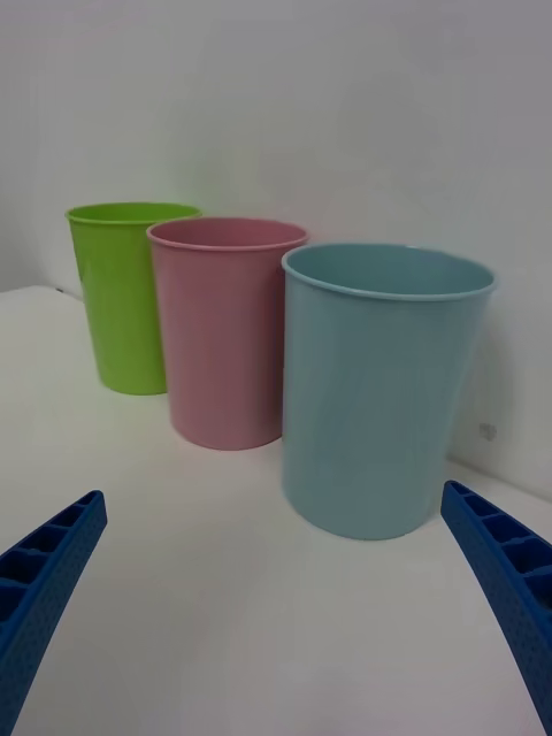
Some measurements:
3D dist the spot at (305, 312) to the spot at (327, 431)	3.8 in
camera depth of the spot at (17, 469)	18.1 in
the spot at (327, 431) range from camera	14.1 in
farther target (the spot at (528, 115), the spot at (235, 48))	the spot at (235, 48)
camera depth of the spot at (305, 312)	12.9 in
